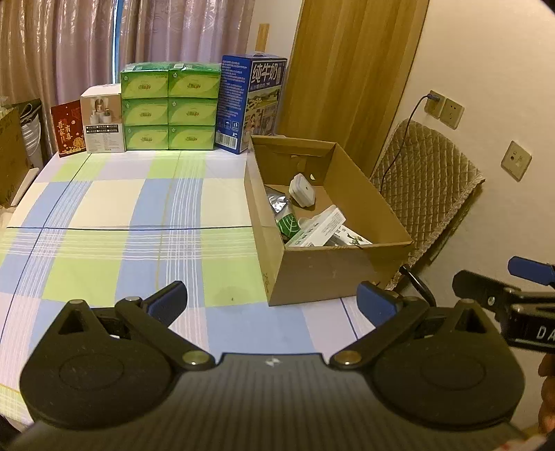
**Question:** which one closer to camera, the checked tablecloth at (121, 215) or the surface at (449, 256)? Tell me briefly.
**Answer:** Going with the checked tablecloth at (121, 215).

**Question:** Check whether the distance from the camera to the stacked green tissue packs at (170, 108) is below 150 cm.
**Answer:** yes

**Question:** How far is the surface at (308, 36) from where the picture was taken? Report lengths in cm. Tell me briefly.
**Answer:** 66.3 cm.

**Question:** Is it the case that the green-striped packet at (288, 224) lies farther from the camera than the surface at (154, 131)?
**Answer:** no

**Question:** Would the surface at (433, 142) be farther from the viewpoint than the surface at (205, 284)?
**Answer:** yes

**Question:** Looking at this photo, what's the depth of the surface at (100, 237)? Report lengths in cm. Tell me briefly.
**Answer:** 41.6 cm, roughly.

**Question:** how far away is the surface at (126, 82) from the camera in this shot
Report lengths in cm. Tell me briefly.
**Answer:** About 51.0 cm from the camera.

